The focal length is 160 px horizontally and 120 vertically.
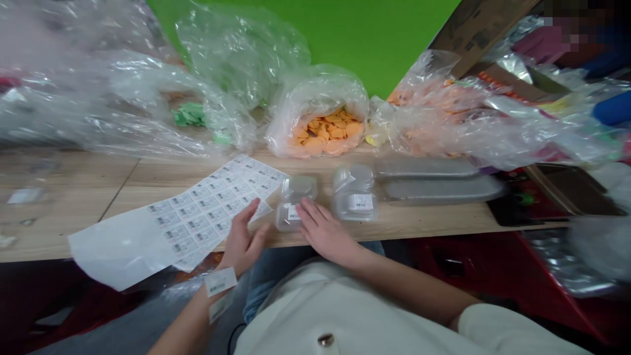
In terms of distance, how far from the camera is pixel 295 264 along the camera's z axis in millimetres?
377

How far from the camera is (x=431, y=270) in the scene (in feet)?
2.927

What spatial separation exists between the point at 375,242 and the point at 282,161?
41.8cm

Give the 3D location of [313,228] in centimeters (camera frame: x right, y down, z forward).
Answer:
(-1.0, 12.5, 28.0)

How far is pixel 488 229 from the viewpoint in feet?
1.482

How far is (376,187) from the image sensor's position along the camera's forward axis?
1.305ft

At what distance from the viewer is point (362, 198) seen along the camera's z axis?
31.2cm

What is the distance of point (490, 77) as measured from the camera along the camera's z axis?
24.72 inches

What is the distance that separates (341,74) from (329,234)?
428 millimetres

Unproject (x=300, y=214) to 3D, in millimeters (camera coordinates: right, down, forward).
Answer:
(-37, 98, 303)

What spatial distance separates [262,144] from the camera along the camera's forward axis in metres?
0.456

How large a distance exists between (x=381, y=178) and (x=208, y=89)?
512 millimetres

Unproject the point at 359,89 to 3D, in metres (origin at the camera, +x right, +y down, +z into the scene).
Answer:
(0.093, -0.266, 0.355)

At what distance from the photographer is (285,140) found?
39.9 centimetres

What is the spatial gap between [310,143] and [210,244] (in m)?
0.408

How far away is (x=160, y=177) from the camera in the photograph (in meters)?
0.368

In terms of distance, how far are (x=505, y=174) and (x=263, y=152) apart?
782mm

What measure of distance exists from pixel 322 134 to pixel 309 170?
0.171m
